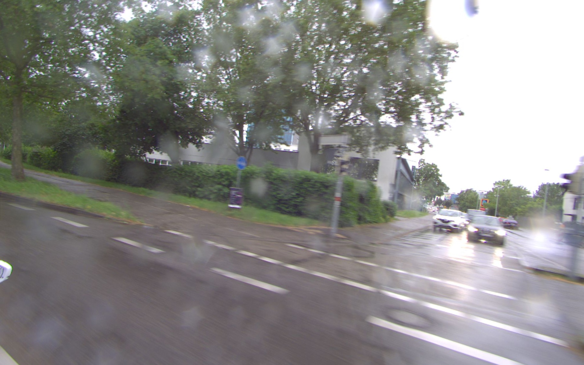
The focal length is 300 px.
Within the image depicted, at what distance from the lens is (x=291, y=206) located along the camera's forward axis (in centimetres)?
1538

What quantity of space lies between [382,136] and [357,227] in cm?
735

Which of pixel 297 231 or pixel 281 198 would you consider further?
pixel 281 198

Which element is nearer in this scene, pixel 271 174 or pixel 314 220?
pixel 314 220

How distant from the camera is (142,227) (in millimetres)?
9104

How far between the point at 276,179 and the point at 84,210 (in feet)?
28.4

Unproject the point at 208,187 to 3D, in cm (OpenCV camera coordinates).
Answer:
(-545, -22, 1921)

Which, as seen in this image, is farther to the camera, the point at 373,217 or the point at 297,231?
the point at 373,217

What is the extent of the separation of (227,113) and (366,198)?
10.2m

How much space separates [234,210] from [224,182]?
454 centimetres

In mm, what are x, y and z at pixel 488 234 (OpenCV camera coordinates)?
(10273, 2241, 15838)

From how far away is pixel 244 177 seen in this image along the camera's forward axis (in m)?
17.2

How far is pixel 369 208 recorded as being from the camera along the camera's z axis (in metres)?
18.0

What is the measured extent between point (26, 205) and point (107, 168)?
19.8 meters

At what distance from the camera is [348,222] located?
593 inches

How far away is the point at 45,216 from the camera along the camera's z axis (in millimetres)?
8141

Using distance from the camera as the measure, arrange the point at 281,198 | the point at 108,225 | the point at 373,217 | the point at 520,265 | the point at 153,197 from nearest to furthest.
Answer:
the point at 108,225 → the point at 520,265 → the point at 281,198 → the point at 153,197 → the point at 373,217

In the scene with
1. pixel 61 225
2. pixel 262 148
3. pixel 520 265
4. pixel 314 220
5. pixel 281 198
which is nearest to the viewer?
pixel 61 225

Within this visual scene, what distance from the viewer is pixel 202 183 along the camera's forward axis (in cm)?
1953

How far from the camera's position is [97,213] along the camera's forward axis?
9.74 m

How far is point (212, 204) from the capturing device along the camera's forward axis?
50.5 ft

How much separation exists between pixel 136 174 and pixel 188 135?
6.21 metres

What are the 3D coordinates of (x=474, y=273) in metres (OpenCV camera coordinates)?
(4.66, 2.06, 7.74)
